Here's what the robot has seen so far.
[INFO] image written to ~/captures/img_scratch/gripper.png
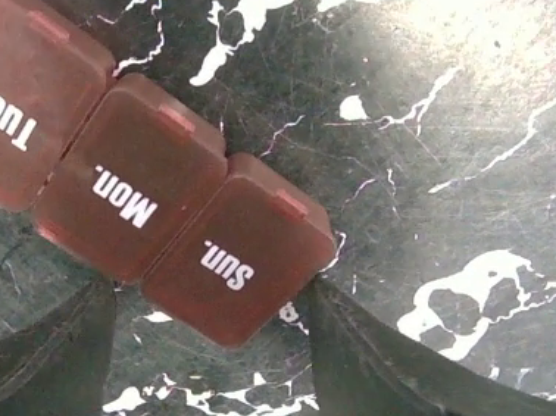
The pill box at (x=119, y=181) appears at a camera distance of eleven centimetres.
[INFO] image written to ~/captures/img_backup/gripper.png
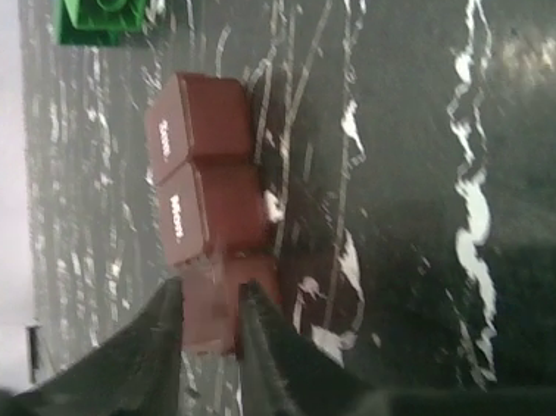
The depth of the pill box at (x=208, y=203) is seventeen centimetres.
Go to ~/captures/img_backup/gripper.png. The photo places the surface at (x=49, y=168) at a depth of fifty-seven centimetres.
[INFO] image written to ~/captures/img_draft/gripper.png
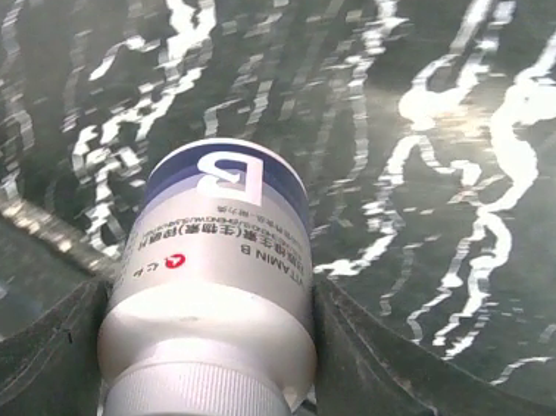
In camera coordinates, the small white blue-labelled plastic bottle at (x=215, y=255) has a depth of twelve centimetres.
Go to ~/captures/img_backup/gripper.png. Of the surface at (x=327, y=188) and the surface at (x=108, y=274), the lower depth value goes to the surface at (x=327, y=188).
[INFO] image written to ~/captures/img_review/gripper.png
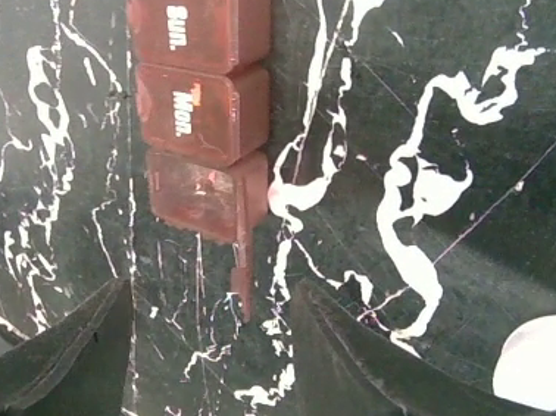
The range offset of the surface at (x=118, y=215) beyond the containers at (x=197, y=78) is nine centimetres.
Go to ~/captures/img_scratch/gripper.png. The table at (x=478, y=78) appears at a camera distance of thirteen centimetres.
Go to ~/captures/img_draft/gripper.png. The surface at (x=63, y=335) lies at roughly ten centimetres from the camera.
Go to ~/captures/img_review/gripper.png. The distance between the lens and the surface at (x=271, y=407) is twenty-five centimetres.
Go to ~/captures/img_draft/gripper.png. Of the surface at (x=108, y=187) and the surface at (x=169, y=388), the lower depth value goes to the surface at (x=169, y=388).
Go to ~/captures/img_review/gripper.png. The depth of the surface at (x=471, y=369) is nineteen centimetres.
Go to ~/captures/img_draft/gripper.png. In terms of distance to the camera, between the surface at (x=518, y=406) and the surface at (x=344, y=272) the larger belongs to the surface at (x=344, y=272).
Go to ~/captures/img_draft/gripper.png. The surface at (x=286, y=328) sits twelve centimetres from the camera.
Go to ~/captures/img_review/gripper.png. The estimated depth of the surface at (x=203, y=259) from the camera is twenty-three centimetres.
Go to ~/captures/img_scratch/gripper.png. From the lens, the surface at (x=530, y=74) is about thirteen centimetres away.
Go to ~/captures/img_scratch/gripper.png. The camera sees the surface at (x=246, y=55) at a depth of thirteen centimetres.
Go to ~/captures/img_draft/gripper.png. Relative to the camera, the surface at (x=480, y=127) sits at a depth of twenty-seven centimetres.
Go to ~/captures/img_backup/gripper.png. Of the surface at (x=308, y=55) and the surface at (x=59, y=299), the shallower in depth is the surface at (x=308, y=55).
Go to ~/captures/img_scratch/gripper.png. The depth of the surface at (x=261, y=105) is thirteen centimetres.
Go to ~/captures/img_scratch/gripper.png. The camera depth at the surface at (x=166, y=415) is eighteen centimetres.
